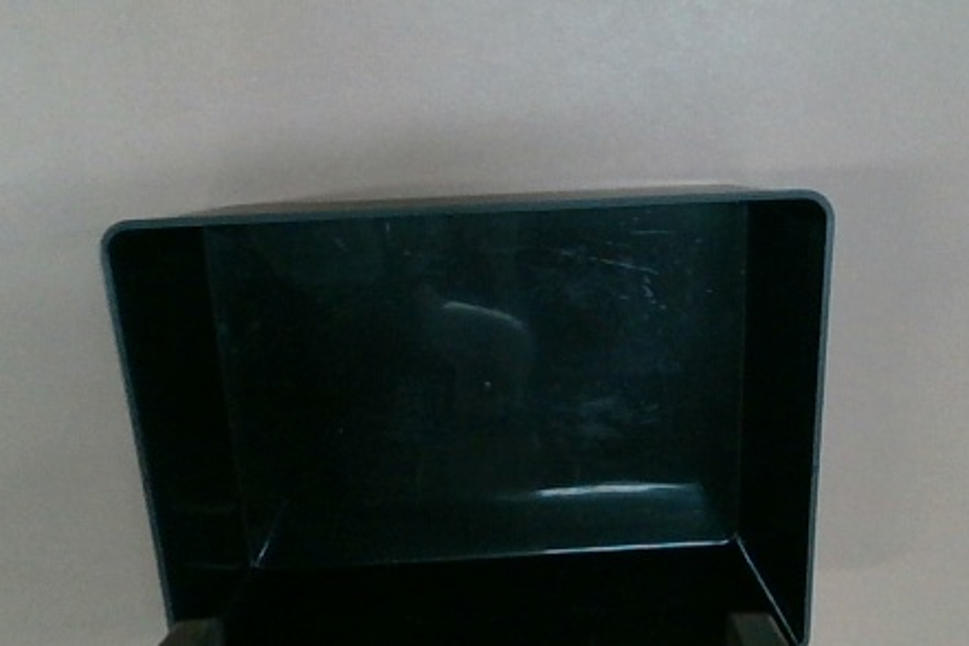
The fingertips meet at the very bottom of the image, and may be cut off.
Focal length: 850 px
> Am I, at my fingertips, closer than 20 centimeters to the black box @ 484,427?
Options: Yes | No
No
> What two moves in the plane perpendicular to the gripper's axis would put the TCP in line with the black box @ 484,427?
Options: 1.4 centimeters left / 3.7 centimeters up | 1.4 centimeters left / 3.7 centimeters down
1.4 centimeters left / 3.7 centimeters down
